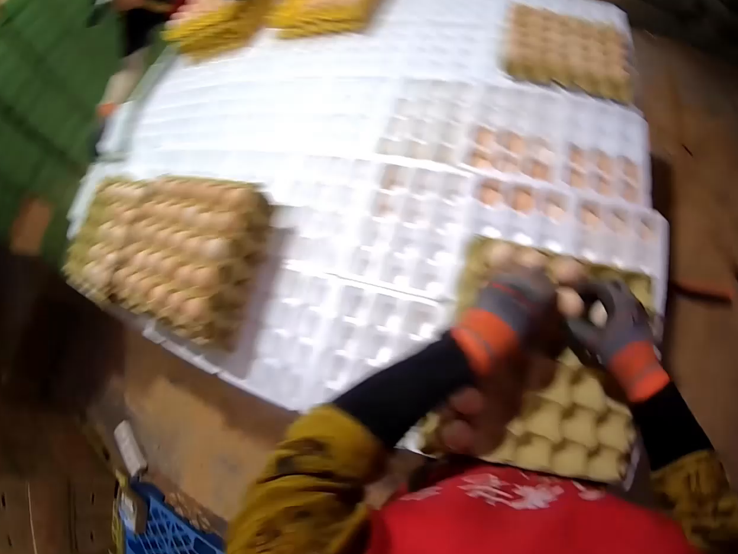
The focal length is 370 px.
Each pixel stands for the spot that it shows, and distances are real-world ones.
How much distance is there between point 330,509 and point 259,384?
0.417 m

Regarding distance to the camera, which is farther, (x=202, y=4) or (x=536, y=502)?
(x=202, y=4)

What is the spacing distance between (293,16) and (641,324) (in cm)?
114.1

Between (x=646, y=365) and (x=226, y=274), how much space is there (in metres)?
0.605

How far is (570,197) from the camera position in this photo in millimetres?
563

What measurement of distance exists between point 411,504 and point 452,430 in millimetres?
195

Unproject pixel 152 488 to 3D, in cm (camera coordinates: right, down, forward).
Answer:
(-137.3, 125.3, 164.6)

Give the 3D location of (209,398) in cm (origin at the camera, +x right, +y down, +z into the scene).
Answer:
(-83.4, 61.1, 167.1)

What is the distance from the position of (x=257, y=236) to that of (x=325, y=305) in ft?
0.576

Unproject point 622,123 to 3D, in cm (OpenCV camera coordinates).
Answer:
(51.7, -32.6, 57.5)

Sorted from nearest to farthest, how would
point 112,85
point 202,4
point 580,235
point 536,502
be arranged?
point 536,502, point 580,235, point 202,4, point 112,85

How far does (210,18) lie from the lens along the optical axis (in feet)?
2.977

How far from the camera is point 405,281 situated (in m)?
0.607

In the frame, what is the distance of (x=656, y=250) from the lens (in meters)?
0.497

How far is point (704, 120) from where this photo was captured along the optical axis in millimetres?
1326

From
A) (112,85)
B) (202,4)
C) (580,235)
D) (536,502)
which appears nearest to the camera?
(536,502)

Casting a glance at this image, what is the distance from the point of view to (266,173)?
0.747 metres

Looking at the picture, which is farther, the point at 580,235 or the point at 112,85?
the point at 112,85

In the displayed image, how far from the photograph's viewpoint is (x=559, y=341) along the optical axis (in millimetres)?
422

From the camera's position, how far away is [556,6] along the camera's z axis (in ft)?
2.312

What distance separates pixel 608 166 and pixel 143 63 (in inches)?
68.26

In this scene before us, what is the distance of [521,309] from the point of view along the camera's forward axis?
1.177 feet
